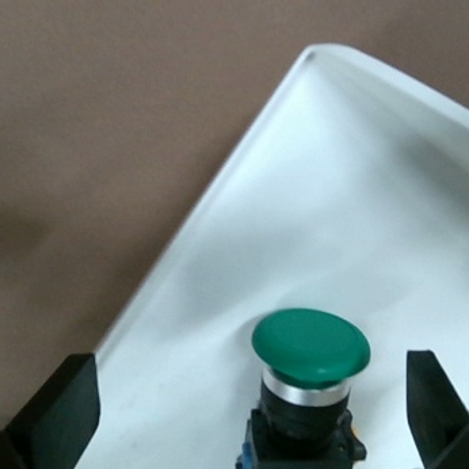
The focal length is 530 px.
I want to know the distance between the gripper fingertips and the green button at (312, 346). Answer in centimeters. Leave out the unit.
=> 2.0
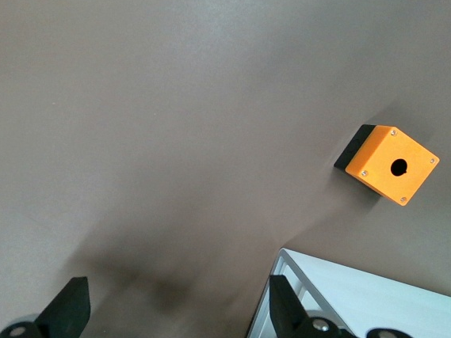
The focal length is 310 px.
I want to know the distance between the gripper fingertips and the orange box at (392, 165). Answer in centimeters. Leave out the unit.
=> 33.3
